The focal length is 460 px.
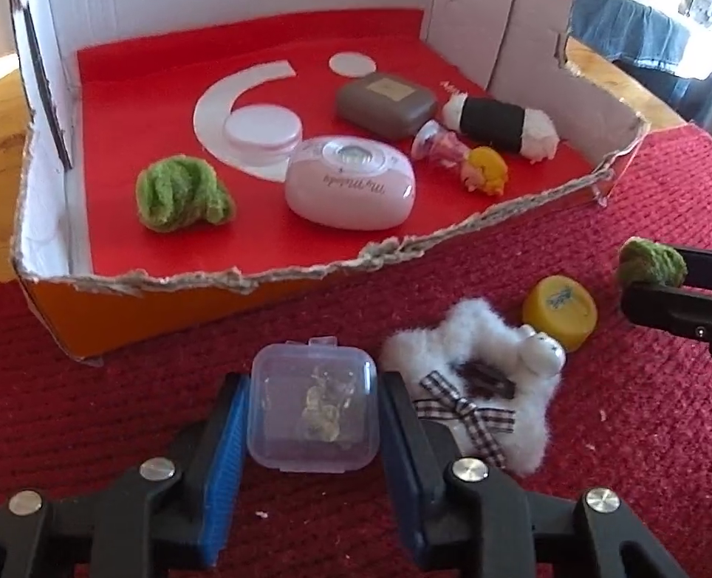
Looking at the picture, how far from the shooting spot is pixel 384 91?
232 millimetres

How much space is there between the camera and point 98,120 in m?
0.209

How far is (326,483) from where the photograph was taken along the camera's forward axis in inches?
4.87

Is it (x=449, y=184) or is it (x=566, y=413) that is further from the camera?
(x=449, y=184)

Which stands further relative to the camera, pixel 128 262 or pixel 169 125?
pixel 169 125

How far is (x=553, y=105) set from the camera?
247 mm

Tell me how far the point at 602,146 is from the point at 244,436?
23.7 cm

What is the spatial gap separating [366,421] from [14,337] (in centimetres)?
12.8

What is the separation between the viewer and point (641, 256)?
166 mm

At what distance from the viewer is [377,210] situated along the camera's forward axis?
166 mm

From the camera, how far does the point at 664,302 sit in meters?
0.149

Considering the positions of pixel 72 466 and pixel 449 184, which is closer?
pixel 72 466

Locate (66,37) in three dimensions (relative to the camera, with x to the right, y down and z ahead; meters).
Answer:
(-0.172, -0.152, 0.202)

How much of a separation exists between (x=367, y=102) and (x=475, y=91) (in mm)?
107

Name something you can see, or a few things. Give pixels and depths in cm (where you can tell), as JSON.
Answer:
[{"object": "grey-brown case", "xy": [386, 102], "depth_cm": 22.4}, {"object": "pink oval case", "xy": [351, 190], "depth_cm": 16.3}, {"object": "black-and-white plush roll", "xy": [501, 122], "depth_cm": 22.1}, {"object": "flat white disc", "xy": [260, 127], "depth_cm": 20.5}, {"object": "small clear plastic case", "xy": [315, 407]}]

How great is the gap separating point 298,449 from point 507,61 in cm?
27.5

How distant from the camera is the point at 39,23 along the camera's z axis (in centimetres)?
14.4

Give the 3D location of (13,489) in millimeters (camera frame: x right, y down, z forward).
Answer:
(-101, 63, 99)
